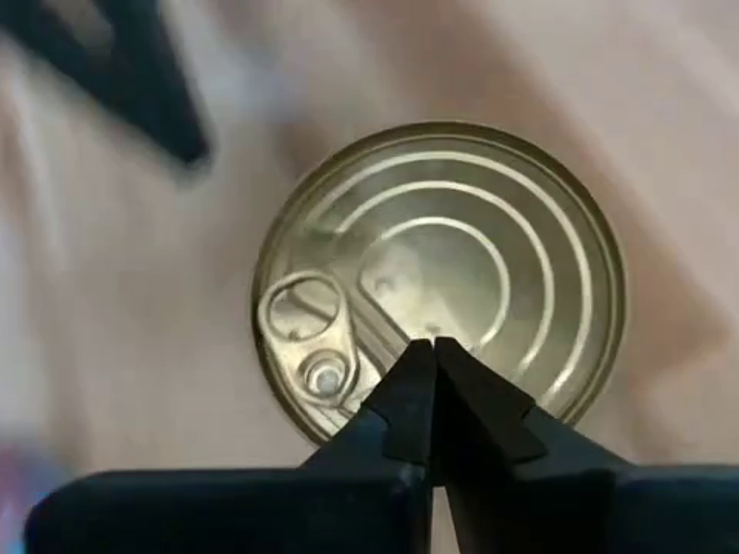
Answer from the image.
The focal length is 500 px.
Query: Tell me the along-axis distance from the gripper's tips to the can at x=441, y=237.
Result: 2.1 centimetres
Query: Which way, up or down in the wrist camera picture, should the jaws move so they point straight at the can at x=441, y=237?
Result: up
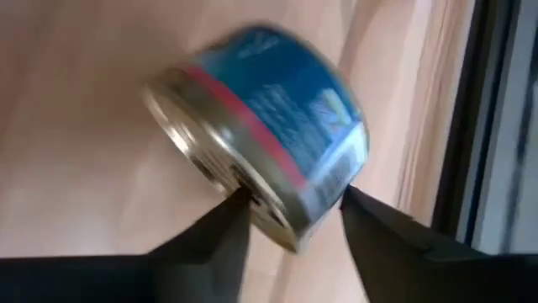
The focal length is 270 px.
Query: Which way, up or down in the wrist camera picture, should the jaws move so they point straight at the can at x=253, y=108?
Result: up
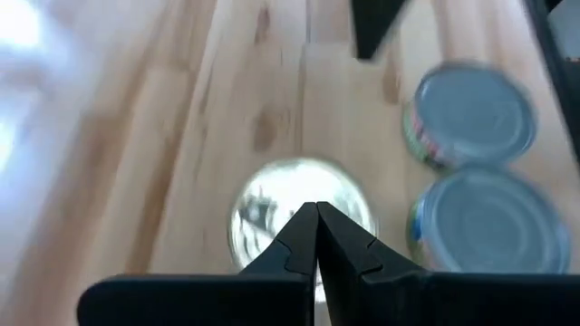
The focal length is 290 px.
Query: Which way, up or down in the wrist camera picture, should the jaws move so they point straight at the can at x=486, y=227?
Result: down
